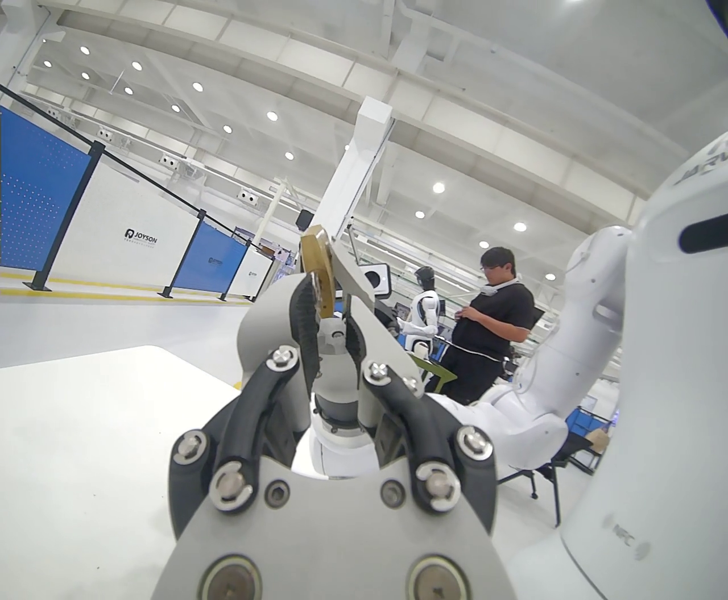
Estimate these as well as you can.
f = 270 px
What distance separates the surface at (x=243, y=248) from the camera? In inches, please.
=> 178.7 in.
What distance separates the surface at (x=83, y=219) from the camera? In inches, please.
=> 77.3 in.
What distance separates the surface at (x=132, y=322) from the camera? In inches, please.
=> 83.4 in.
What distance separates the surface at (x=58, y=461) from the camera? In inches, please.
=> 11.1 in.
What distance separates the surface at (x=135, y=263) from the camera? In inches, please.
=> 104.6 in.
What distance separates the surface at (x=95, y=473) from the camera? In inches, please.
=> 11.7 in.
